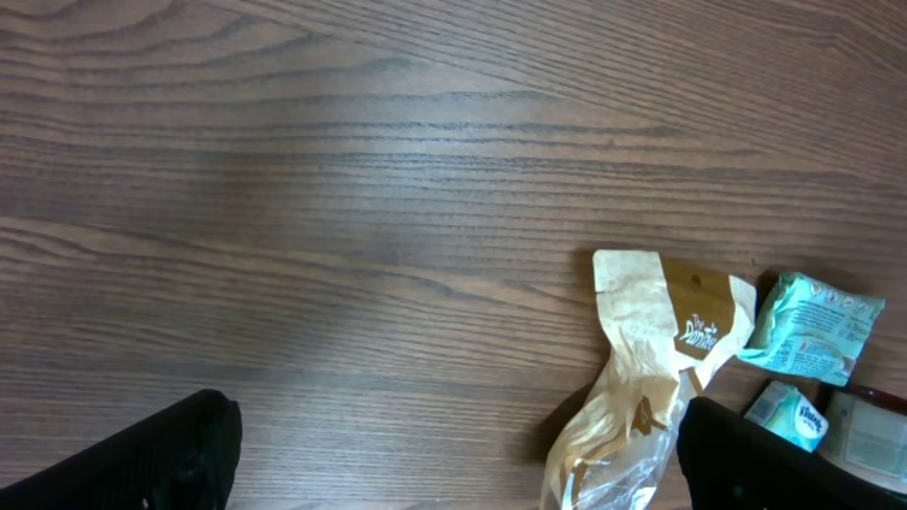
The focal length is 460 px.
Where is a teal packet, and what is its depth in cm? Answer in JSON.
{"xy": [814, 323], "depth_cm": 33.9}
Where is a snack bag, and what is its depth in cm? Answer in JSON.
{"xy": [675, 306], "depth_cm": 28.0}
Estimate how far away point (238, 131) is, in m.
0.246
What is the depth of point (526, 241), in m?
0.298
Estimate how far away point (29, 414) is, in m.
0.247
